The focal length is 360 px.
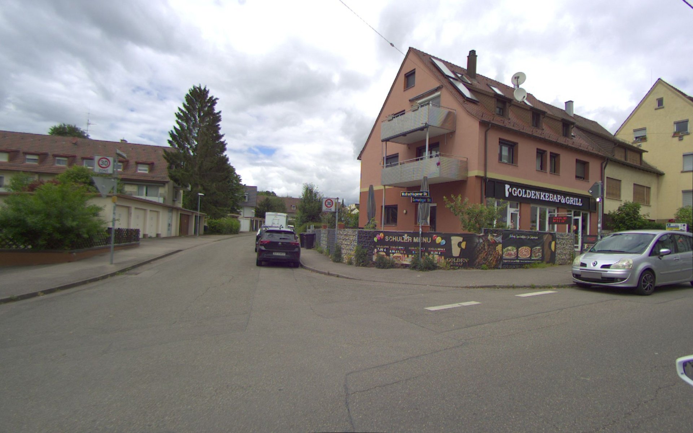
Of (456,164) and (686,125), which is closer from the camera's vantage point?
(456,164)

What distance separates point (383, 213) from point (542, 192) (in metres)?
10.3

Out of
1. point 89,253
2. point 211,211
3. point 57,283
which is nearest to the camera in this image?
point 57,283

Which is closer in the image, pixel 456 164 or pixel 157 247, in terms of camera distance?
pixel 157 247

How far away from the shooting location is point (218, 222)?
1768 inches

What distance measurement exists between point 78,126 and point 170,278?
68.9 meters

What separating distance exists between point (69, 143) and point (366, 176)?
4190 centimetres

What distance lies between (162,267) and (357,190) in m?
18.0

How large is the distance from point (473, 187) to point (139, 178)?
136 feet

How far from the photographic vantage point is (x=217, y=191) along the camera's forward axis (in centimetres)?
4610

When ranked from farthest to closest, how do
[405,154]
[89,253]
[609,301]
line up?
[405,154], [89,253], [609,301]

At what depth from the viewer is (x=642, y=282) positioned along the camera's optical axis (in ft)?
28.6

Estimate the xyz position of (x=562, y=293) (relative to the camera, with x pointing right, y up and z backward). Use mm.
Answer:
(5087, -1691, -8461)

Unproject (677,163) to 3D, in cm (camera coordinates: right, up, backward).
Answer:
(2686, 438, -2907)

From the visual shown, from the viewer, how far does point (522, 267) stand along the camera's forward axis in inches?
493

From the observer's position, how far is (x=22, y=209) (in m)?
11.9

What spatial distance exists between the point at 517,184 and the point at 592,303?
49.3 ft

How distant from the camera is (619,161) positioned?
26283 mm

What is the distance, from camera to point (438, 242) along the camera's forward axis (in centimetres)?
1290

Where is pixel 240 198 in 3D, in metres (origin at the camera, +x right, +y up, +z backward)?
(-21.45, 3.91, -69.89)

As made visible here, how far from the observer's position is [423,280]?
34.2 ft

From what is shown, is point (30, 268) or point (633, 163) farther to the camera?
point (633, 163)

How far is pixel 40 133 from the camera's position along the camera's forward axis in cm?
4583
